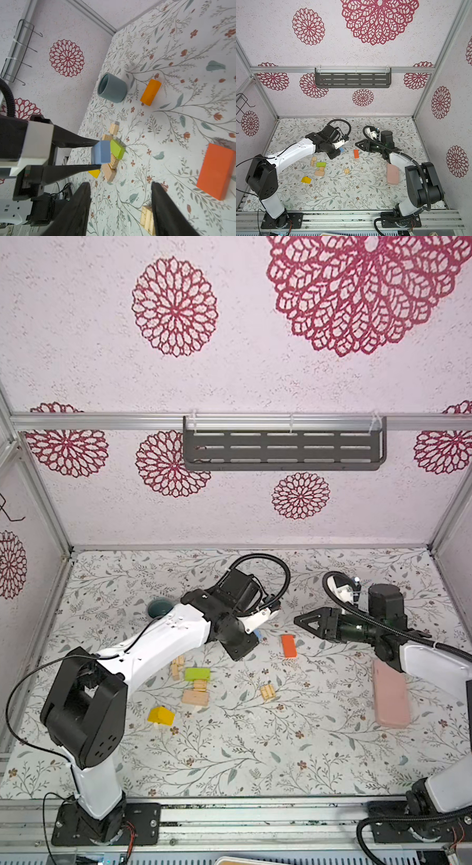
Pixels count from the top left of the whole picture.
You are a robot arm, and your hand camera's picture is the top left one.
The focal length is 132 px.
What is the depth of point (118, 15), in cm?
62.3
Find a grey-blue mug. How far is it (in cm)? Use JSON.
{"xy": [112, 88], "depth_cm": 39.6}
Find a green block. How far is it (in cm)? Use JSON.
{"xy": [117, 150], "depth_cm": 35.6}
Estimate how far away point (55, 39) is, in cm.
64.3
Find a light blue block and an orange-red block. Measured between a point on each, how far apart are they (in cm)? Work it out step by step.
Light blue block: pixel (101, 151), depth ≈ 18.6 cm
Orange-red block: pixel (215, 170), depth ≈ 16.8 cm
Gap in the image plane ≈ 14.9 cm
Depth gap = 18.6 − 16.8 = 1.8 cm
Total distance = √(gap in the image plane² + depth gap²) = √(14.9² + 1.8²) = 15.0 cm
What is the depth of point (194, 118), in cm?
22.4
